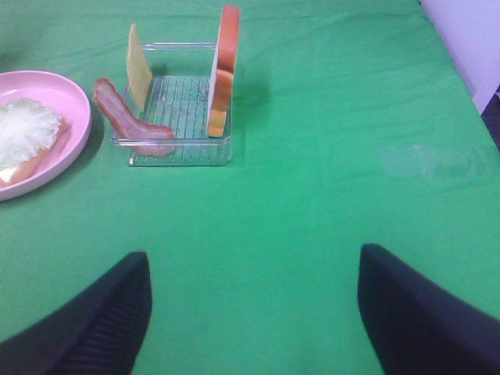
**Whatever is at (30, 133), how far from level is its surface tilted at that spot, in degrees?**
About 6°.

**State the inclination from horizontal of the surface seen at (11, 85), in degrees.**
About 60°.

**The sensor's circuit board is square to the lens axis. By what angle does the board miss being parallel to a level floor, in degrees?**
About 37°.

